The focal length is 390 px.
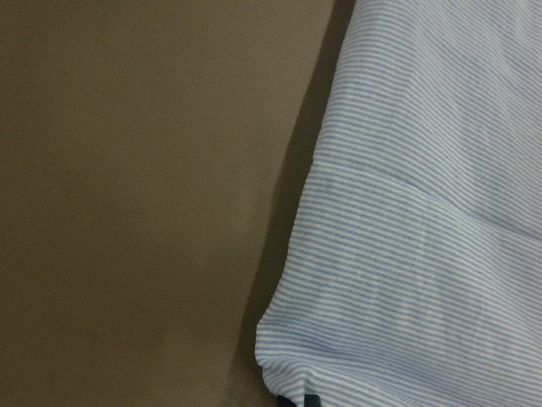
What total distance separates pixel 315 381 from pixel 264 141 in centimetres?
10.1

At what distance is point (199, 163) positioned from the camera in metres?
0.166

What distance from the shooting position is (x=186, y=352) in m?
0.157

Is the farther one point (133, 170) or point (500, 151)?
point (500, 151)

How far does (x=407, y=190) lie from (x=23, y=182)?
15.5 centimetres

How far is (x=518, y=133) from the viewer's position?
0.215 meters

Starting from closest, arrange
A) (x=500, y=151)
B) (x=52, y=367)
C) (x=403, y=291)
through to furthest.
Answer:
(x=52, y=367) → (x=403, y=291) → (x=500, y=151)

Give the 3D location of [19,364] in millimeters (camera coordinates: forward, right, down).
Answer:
(140, -90, 57)

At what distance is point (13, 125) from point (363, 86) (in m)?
0.143

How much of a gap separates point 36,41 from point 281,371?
0.519 ft

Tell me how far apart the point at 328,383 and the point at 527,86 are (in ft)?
0.647

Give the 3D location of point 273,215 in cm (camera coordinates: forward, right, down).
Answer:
(17.3, 0.1, 0.4)

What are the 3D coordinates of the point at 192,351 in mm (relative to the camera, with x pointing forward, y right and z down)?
(158, -32, 58)

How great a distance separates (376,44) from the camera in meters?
0.182

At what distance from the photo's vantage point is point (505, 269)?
7.80 inches

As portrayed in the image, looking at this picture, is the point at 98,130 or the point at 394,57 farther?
the point at 394,57

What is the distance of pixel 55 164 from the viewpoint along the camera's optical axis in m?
0.149

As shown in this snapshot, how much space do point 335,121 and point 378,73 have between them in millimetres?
32

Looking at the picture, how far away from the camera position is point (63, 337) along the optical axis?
0.145 m

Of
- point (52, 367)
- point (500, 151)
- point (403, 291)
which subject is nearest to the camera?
point (52, 367)

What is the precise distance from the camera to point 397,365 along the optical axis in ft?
0.559

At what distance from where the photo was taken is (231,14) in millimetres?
176

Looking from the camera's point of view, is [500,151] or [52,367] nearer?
[52,367]
